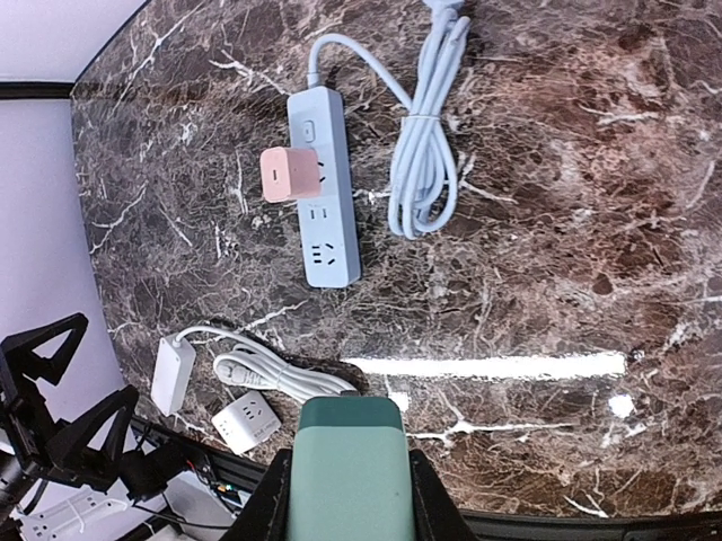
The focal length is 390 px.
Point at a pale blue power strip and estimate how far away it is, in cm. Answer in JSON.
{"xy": [317, 124], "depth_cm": 30.7}
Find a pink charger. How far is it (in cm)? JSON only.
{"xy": [289, 169], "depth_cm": 28.1}
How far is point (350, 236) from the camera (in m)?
0.33
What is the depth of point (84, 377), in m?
0.65
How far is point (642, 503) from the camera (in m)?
0.25
